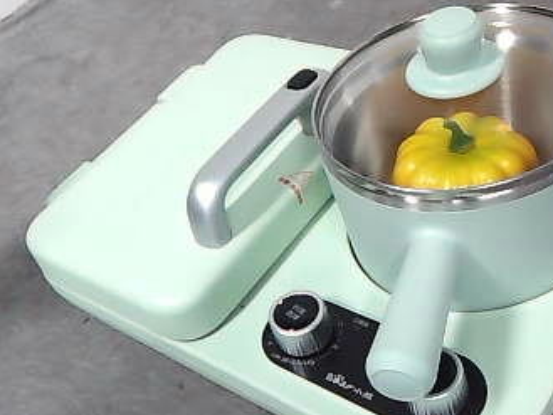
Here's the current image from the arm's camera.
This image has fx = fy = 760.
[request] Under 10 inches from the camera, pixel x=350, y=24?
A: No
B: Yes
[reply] A: No
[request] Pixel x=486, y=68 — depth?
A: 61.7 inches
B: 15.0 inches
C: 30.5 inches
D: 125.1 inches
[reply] B: 15.0 inches
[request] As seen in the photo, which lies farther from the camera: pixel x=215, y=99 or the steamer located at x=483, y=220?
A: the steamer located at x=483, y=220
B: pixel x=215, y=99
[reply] B: pixel x=215, y=99
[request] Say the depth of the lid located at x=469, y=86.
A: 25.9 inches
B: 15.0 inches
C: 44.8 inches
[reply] B: 15.0 inches
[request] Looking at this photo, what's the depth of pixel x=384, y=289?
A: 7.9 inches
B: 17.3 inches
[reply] B: 17.3 inches
